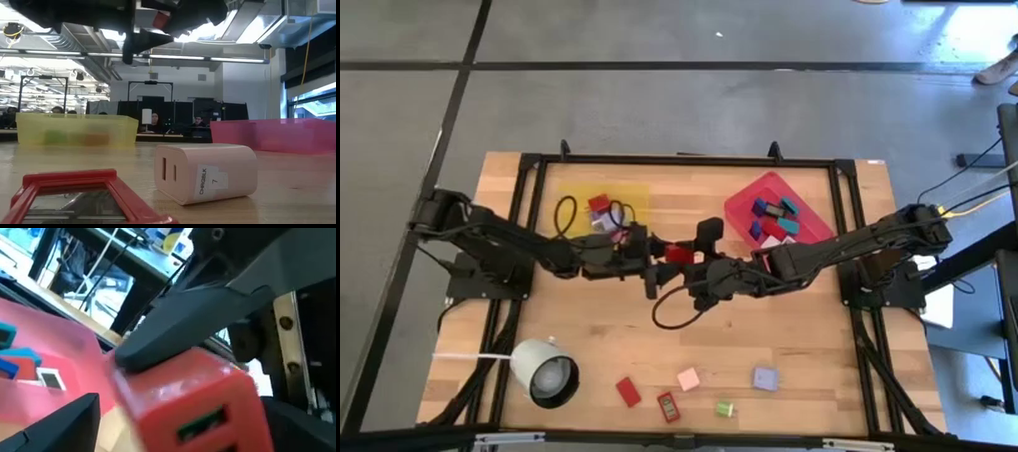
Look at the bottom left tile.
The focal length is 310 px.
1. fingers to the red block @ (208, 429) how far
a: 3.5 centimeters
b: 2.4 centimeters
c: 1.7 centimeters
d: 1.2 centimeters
a: 3.5 centimeters
